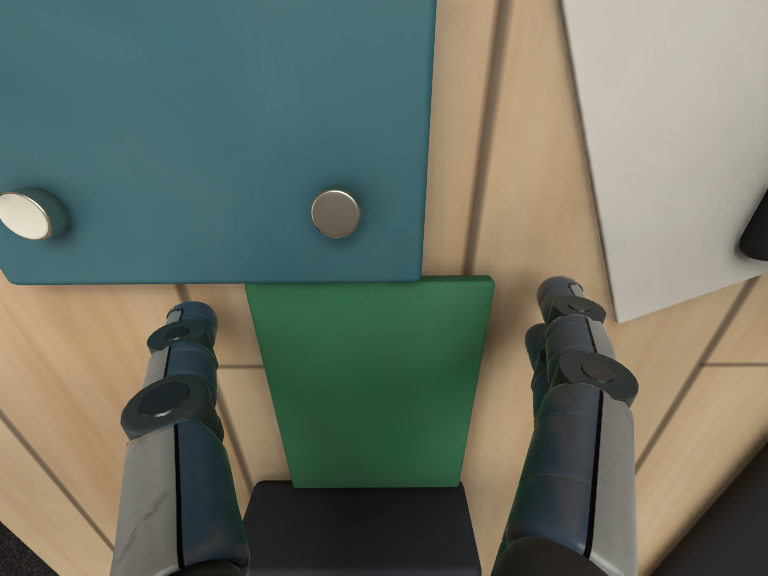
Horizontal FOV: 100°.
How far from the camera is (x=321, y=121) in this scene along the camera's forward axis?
98mm

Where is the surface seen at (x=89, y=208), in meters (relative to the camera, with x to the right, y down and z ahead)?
(-0.100, -0.027, 0.111)

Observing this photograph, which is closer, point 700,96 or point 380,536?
point 700,96

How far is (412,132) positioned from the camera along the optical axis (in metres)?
0.10

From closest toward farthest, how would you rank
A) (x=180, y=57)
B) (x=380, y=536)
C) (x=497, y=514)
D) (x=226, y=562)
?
(x=226, y=562) → (x=180, y=57) → (x=380, y=536) → (x=497, y=514)

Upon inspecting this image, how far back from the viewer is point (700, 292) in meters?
0.14

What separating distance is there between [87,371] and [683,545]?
15.58 inches

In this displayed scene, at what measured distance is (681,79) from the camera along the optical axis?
9.9 cm

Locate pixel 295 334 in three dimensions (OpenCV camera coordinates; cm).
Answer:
(-3.8, 2.0, 13.9)

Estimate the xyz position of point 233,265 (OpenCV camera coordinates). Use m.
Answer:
(-0.056, -0.008, 0.121)

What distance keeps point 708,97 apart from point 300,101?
0.13m

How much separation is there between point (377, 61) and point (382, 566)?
215mm

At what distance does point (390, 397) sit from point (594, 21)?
0.509 ft

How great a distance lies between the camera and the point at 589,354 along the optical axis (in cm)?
7.4

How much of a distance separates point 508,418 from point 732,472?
0.514 feet

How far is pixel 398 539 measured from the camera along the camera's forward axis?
0.17m

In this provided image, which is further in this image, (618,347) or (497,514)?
(497,514)

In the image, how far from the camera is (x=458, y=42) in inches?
3.82

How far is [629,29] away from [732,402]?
193 millimetres

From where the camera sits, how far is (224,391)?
0.17 meters

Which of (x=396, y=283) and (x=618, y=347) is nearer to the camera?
(x=396, y=283)

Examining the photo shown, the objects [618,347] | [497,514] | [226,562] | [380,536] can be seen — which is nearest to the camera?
[226,562]

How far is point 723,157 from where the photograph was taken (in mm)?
110
